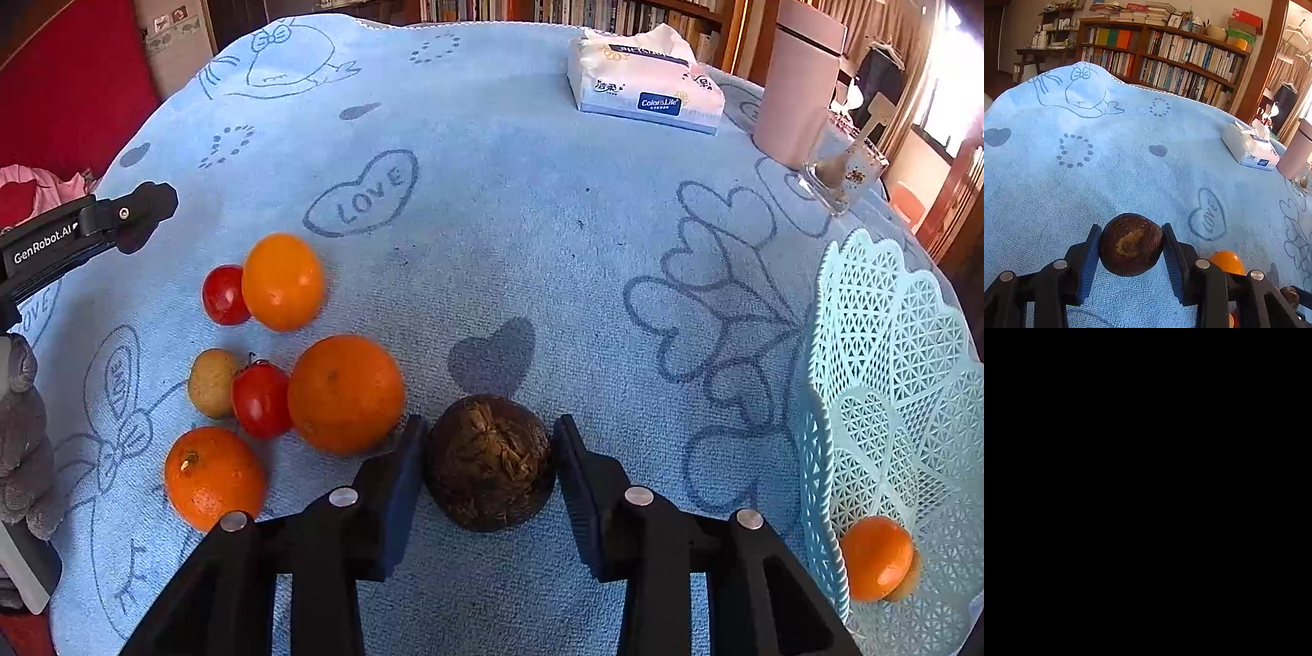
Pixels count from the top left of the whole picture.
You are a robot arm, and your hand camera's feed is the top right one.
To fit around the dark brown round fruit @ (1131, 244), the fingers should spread 0.038 meters.
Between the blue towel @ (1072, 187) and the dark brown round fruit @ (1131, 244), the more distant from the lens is the blue towel.
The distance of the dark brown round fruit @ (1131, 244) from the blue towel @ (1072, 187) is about 0.112 meters.
